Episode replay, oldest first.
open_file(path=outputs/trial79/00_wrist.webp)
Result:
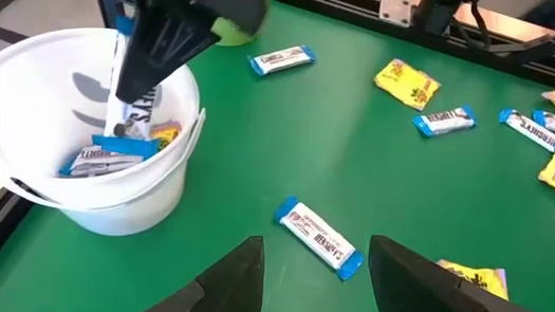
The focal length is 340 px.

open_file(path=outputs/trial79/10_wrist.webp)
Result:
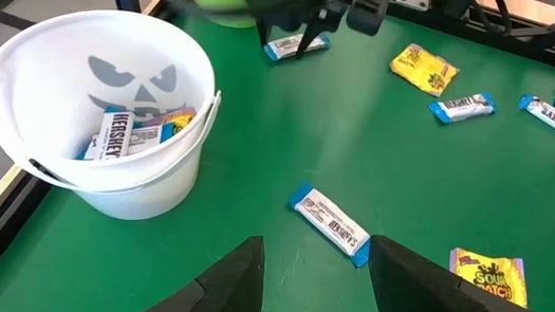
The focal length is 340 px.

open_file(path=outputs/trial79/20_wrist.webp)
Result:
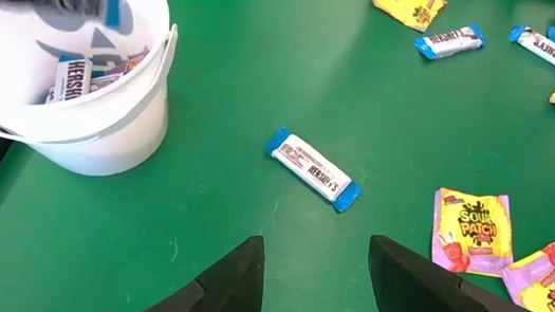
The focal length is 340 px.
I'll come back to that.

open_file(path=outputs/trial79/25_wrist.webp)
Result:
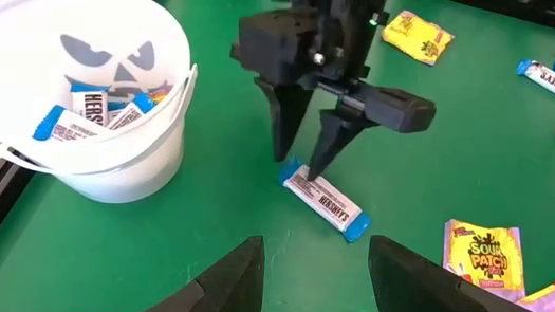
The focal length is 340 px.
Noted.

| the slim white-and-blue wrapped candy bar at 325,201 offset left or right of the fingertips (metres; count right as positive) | +0.022 |
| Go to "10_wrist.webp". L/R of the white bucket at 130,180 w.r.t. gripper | left |
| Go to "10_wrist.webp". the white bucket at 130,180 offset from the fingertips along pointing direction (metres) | 0.118 |
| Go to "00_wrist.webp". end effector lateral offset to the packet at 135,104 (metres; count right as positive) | -0.118 |
